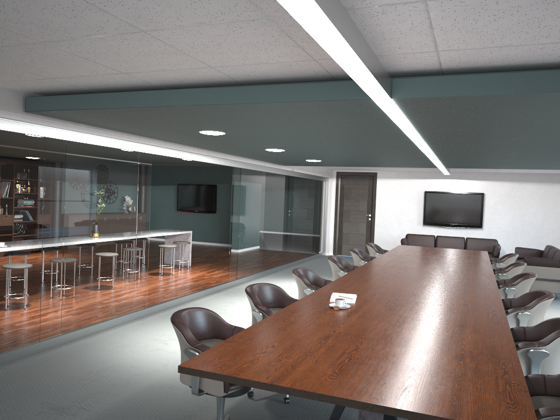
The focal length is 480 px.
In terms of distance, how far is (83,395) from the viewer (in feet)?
11.1

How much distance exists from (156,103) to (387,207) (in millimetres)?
9243

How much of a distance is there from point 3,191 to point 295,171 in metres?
6.67

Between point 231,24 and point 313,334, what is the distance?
5.29 feet

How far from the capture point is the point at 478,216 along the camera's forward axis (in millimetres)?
11049

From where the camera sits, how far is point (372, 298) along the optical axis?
3656 millimetres

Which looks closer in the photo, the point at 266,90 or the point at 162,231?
the point at 266,90

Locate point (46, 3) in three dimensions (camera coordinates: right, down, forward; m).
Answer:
(-0.95, -0.84, 1.98)

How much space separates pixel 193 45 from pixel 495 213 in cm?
1012

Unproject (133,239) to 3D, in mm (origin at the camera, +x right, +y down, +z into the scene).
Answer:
(-1616, 329, 5357)

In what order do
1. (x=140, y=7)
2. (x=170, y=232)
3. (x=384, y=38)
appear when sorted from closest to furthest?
1. (x=140, y=7)
2. (x=384, y=38)
3. (x=170, y=232)

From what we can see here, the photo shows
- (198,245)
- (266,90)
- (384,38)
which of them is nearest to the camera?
(384,38)

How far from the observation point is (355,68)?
2129 millimetres

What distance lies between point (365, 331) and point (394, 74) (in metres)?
1.50

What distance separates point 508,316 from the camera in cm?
379

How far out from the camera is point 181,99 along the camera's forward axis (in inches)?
130

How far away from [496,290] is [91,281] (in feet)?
12.5

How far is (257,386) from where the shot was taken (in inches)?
75.9

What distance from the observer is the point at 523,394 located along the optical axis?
1.90 metres

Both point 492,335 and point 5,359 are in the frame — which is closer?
point 492,335

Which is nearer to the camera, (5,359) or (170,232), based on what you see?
(5,359)

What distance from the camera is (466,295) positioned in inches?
155

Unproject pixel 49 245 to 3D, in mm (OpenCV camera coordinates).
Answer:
(-2040, 312, 4292)
